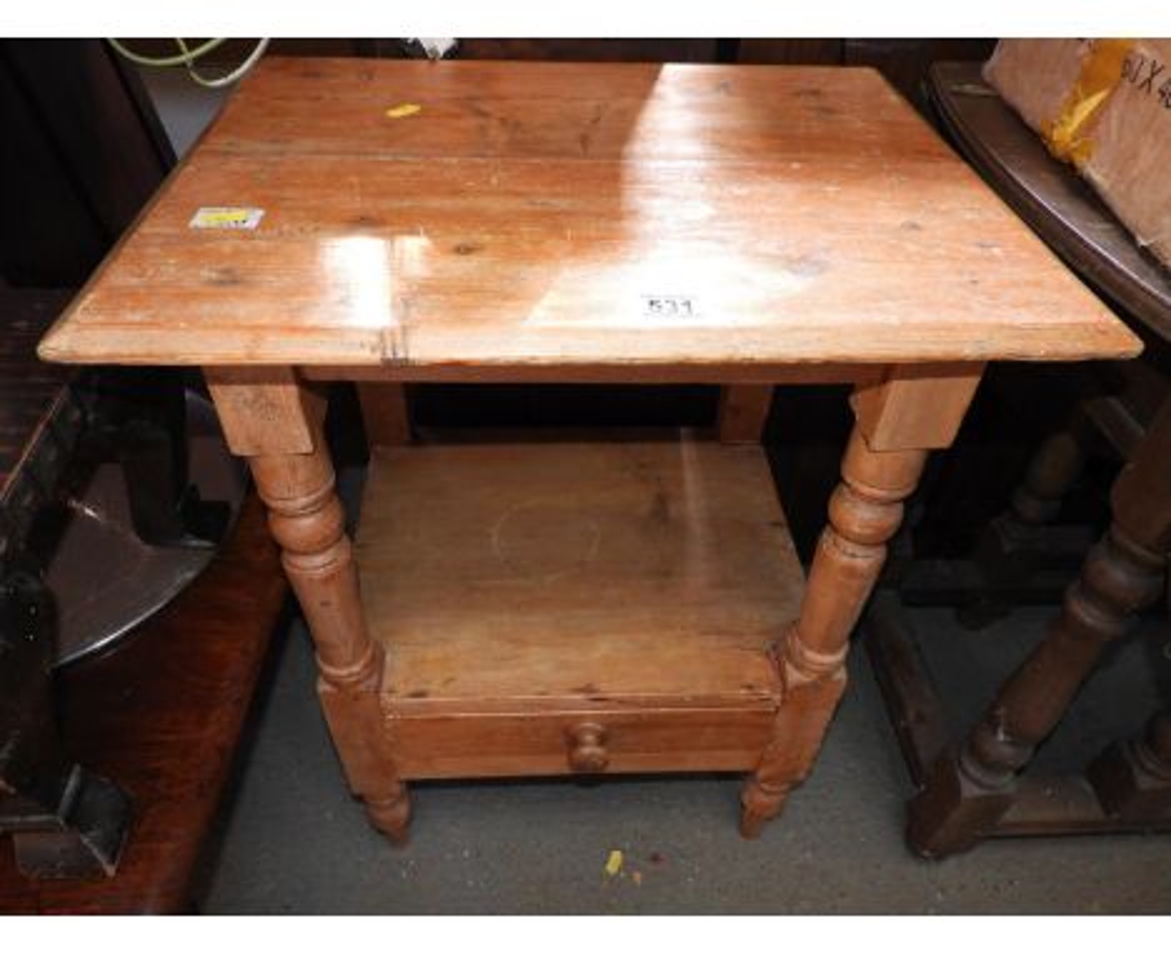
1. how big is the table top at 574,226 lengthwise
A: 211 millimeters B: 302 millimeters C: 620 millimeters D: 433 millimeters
C
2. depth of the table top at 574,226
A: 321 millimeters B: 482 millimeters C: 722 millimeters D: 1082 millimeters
C
